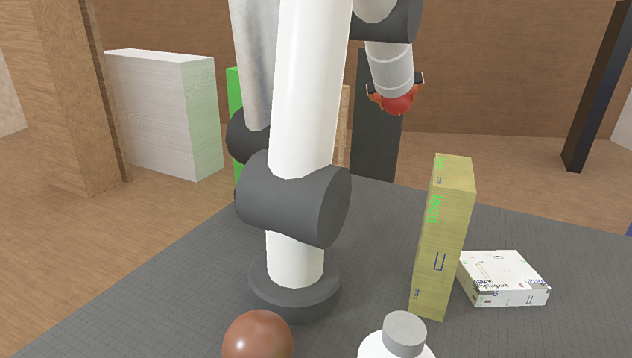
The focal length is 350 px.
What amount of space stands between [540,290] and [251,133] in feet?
1.435

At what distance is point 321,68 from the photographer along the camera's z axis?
31.5 cm

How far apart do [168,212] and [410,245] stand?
1.928 m

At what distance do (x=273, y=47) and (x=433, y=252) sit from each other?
0.328 metres

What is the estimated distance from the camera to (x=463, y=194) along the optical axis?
0.331 meters

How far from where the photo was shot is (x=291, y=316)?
0.383 m

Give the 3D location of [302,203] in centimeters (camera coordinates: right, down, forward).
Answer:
(-1.3, 2.4, 33.0)

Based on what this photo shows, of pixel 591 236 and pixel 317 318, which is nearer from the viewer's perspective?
pixel 317 318

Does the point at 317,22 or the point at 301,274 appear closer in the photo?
the point at 317,22

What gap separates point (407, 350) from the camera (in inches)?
9.19

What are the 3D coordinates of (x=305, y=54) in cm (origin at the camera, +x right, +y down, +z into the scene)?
(-1.0, -11.1, 31.0)

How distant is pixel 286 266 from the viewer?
0.385 m

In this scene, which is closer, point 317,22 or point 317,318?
point 317,22

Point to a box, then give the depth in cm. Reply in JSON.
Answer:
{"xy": [442, 235], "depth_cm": 35.6}

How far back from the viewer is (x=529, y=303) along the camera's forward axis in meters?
0.427

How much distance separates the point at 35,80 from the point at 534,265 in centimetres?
253.7

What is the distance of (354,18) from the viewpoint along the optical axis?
0.476 meters

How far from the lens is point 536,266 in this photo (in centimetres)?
49.7
